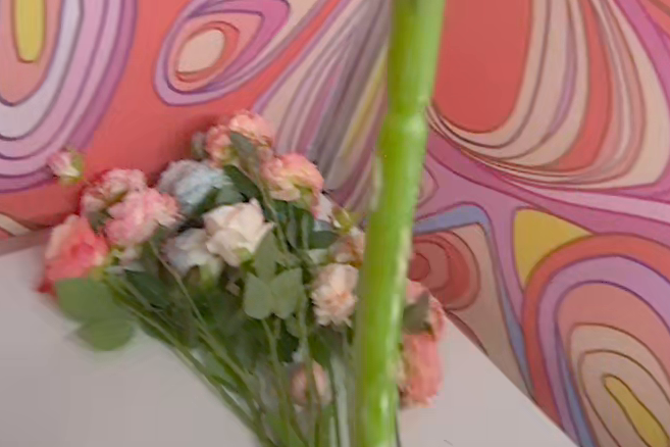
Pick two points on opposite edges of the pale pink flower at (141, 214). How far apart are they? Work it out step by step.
Real span ≈ 7.2 cm
Edge pixels: (105, 235), (172, 197)
Span in pixels = √((172 − 105)² + (235 − 197)²) = 77 px
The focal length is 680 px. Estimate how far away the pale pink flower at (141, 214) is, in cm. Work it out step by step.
Depth = focal length × real span ÷ span in pixels = 680 × 7.2 ÷ 77 = 63.6 cm
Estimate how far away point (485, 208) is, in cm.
87.7
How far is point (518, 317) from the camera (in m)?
0.863
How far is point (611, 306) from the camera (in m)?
0.784
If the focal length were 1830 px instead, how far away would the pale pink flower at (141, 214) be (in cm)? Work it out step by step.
Depth = focal length × real span ÷ span in pixels = 1830 × 7.2 ÷ 77 = 171.1 cm
